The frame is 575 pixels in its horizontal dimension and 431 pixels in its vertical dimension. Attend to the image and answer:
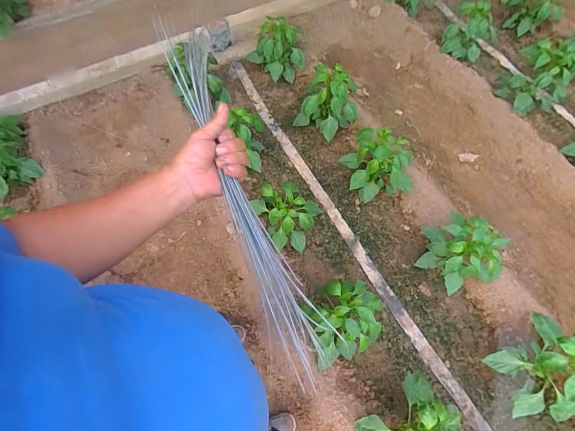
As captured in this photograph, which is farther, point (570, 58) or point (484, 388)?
point (570, 58)

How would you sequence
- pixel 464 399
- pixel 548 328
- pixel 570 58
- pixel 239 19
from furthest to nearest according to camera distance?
pixel 239 19, pixel 570 58, pixel 464 399, pixel 548 328

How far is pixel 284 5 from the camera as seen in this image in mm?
2061

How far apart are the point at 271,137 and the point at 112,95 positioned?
87.8 centimetres

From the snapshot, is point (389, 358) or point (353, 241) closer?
point (389, 358)

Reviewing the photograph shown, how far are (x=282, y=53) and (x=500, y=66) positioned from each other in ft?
4.53

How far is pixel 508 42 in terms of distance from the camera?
214.3 cm

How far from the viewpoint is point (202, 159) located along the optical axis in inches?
18.65

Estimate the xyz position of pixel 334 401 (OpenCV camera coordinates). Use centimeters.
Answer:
(16.6, 65.4, 116.3)

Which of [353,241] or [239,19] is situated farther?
[239,19]

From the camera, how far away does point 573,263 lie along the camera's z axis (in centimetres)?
145.5

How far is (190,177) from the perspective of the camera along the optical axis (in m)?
0.47

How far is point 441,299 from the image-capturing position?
4.616 feet

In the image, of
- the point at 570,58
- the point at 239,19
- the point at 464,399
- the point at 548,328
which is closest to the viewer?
the point at 548,328

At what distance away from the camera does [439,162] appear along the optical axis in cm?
170.8

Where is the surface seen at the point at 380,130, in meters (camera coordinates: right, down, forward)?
(0.400, -0.367, 1.421)

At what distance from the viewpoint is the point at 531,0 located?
79.79 inches

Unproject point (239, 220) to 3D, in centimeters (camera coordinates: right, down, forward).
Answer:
(-7.6, 0.9, 52.3)

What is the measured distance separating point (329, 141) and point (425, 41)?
3.184ft

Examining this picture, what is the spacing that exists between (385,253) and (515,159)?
34.06 inches

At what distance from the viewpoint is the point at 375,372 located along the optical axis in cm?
129.1

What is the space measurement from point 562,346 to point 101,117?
2.16m

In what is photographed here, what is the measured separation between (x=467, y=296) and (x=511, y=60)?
1.71 metres
